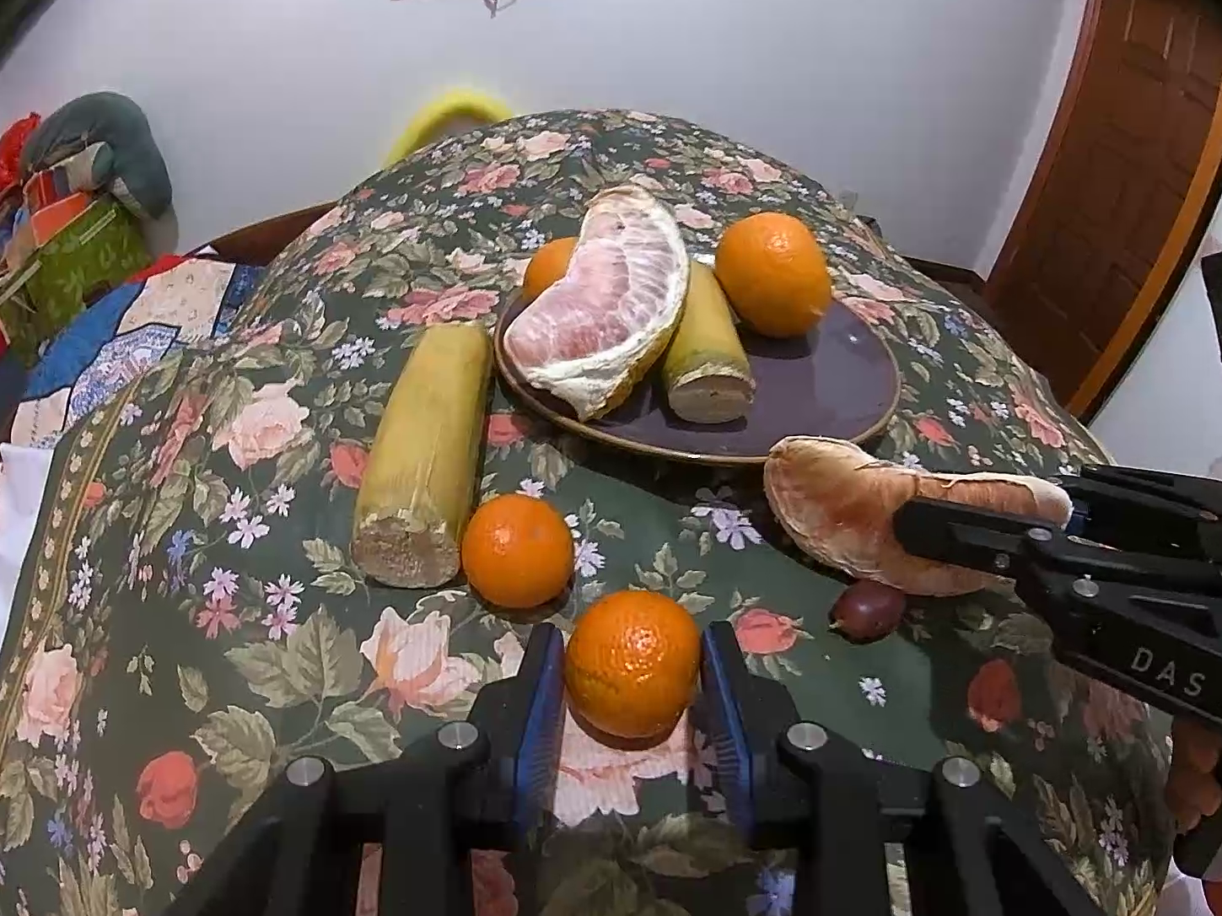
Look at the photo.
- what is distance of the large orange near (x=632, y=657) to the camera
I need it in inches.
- Estimated at 4 inches.
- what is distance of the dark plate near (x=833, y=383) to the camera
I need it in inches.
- Estimated at 9 inches.
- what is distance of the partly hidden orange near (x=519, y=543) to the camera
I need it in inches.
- Estimated at 5 inches.
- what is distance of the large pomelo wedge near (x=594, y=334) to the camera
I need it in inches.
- Estimated at 7 inches.
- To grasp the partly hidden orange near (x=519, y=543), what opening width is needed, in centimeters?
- Looks like 3 centimeters.
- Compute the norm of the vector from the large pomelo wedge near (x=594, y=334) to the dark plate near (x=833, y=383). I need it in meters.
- Estimated: 0.12 meters.
